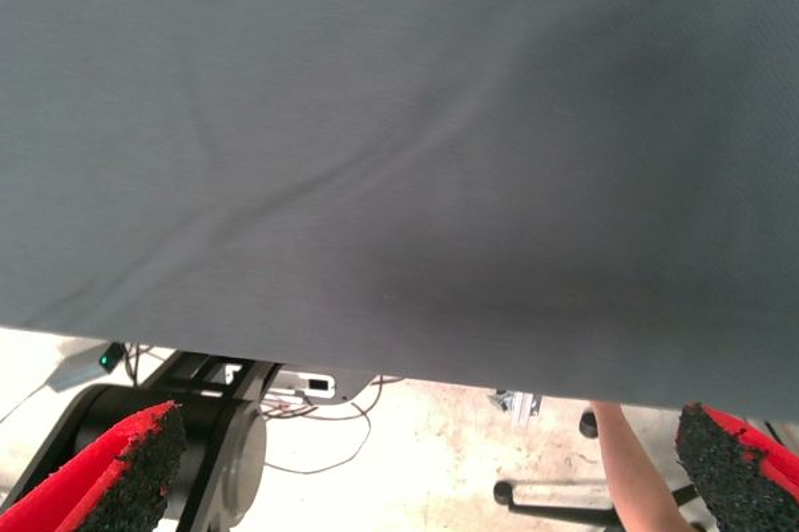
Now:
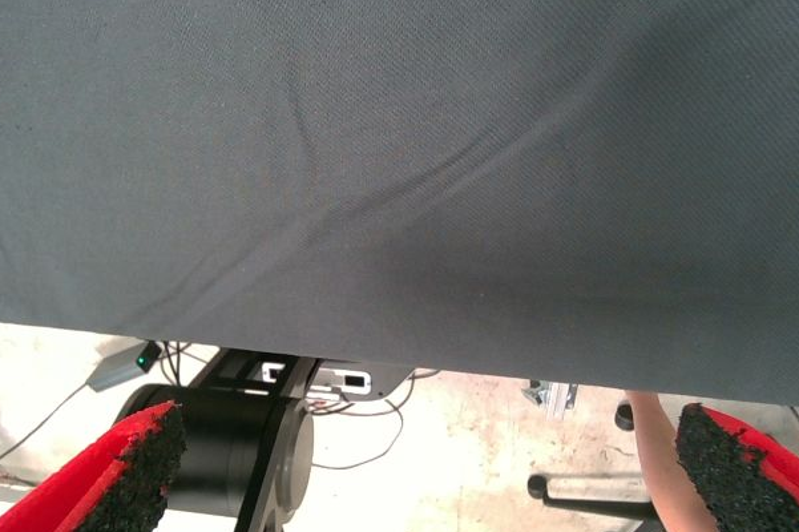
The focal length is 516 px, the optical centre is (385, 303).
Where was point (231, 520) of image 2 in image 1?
[175, 523]
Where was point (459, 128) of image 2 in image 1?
[356, 130]
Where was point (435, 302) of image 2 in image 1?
[345, 304]
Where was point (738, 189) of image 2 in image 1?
[630, 199]
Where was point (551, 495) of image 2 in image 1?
[516, 501]
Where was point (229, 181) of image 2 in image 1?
[132, 177]
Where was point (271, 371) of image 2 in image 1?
[234, 373]
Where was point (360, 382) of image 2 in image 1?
[324, 385]
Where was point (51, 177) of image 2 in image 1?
out of view
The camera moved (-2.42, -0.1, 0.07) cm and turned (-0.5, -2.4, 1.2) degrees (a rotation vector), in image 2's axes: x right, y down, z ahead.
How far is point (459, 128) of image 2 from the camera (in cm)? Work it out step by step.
Same point in image 1: (356, 130)
Lens distortion: small
Without the rotation = (356, 130) rotated by (0.5, 2.4, -1.2) degrees = (374, 126)
Shift in x = 374 − 459 = -85 px
Pixels from centre = 374 − 385 = -11 px
Depth = (focal length × move right − pixels from centre × move ahead) ÷ shift = (516 × (-2.42) − (-11) × 0.07) ÷ (-85) = (-1248.72 − (-0.77)) ÷ (-85) = -1247.95 ÷ (-85) = 14.7 cm
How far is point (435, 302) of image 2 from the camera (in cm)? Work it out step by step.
Same point in image 1: (345, 304)
Lens distortion: small
Without the rotation = (345, 304) rotated by (0.5, 2.4, -1.2) degrees = (367, 300)
Shift in x = 367 − 435 = -68 px
Pixels from centre = 367 − 385 = -18 px
Depth = (focal length × move right − pixels from centre × move ahead) ÷ shift = (516 × (-2.42) − (-18) × 0.07) ÷ (-68) = (-1248.72 − (-1.26)) ÷ (-68) = -1247.46 ÷ (-68) = 18.3 cm
